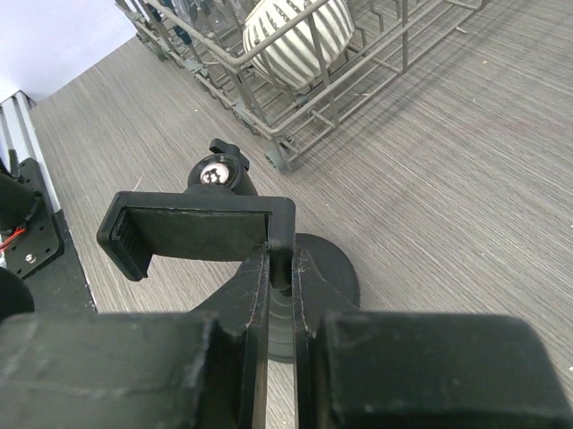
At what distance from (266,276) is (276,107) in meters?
0.35

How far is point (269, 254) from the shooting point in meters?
0.13

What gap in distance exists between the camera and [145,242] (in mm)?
160

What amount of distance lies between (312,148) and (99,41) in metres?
0.50

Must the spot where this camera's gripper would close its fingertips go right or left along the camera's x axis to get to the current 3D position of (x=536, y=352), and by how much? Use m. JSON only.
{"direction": "right", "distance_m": 0.025}

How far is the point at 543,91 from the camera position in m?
0.34

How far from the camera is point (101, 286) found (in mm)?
374

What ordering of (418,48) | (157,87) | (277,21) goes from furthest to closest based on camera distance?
(157,87) → (418,48) → (277,21)

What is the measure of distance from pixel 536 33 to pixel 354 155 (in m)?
0.24

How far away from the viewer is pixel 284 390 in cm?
27.6

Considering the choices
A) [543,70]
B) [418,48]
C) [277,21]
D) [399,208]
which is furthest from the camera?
[418,48]

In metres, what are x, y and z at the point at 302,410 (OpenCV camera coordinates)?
(0.003, 0.042, 0.074)

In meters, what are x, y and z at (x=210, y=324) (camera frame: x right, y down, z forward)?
(-0.009, 0.013, 0.040)

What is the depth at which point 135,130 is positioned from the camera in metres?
0.48

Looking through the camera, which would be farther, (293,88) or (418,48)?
(418,48)

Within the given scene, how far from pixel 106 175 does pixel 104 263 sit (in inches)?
5.13

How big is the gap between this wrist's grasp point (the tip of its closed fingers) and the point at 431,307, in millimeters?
180

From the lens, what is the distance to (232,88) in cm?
44.5

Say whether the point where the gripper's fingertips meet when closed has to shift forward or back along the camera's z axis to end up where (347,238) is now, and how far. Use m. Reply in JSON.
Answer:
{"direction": "forward", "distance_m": 0.172}

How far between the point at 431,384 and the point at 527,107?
390 millimetres

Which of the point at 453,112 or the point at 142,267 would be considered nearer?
the point at 142,267

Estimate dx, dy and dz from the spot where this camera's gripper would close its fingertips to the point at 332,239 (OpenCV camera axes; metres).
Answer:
(0.044, 0.005, 0.176)

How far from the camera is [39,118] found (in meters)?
0.57

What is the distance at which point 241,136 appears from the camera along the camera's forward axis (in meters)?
0.42

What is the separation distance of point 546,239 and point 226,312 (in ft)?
0.96

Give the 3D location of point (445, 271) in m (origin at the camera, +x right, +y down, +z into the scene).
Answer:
(0.128, 0.047, 0.284)
